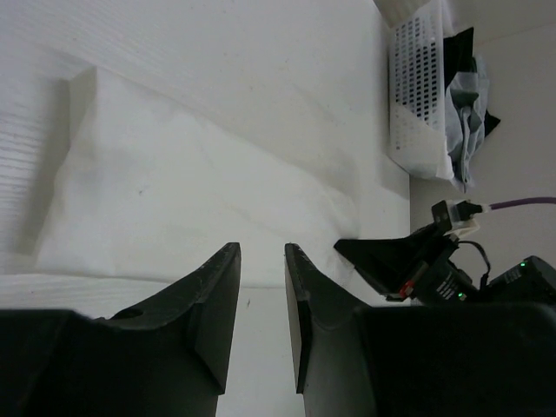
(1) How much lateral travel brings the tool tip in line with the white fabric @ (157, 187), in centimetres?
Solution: 7.5 centimetres left.
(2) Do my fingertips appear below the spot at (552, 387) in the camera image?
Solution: No.
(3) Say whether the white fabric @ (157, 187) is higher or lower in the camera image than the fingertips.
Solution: Higher.
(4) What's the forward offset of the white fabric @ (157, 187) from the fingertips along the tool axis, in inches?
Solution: 3.3 inches.
